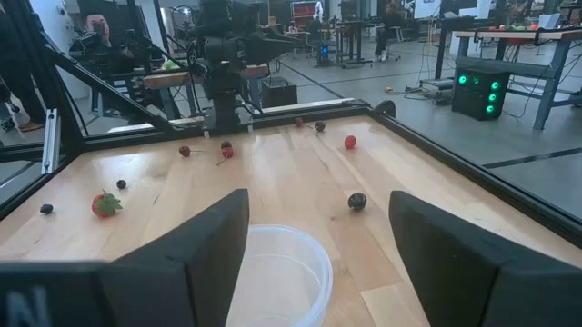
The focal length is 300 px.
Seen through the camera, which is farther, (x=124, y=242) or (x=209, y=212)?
(x=124, y=242)

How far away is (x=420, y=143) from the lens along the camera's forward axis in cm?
56.7

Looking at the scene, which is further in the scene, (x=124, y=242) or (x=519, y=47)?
(x=519, y=47)

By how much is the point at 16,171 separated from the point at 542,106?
360.2cm

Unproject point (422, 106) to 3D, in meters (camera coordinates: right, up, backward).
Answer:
(1.675, 0.706, -3.738)

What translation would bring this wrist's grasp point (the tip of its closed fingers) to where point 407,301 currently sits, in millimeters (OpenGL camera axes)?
(96, -109, -158)

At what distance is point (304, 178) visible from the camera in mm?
497

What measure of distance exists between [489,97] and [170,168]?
11.091ft

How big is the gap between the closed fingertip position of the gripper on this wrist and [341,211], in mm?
305

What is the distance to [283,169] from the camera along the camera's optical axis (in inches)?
21.08

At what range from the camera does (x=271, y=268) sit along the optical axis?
317mm

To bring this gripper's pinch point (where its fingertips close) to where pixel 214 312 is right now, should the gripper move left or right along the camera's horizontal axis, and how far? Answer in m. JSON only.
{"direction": "left", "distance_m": 0.031}

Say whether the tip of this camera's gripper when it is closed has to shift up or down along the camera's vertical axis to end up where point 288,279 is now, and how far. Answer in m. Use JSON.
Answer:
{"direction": "down", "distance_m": 0.101}

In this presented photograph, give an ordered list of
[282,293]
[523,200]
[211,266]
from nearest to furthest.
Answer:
[211,266]
[282,293]
[523,200]

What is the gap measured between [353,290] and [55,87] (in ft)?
2.394

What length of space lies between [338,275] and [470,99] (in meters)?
3.573

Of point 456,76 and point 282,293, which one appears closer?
point 282,293

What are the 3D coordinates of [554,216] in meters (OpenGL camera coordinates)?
(0.306, -0.064, -0.338)

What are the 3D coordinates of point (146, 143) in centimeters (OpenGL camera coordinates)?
(-35.2, 4.6, -71.6)

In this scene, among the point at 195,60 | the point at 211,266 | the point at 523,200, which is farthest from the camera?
the point at 195,60

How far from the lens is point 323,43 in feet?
15.226

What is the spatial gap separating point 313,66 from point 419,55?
1.793 m

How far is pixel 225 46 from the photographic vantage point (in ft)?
1.856

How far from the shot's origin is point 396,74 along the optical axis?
476.7 centimetres

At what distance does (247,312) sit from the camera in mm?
269

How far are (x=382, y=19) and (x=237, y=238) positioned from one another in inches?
201.71

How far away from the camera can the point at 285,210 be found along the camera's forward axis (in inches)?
16.39
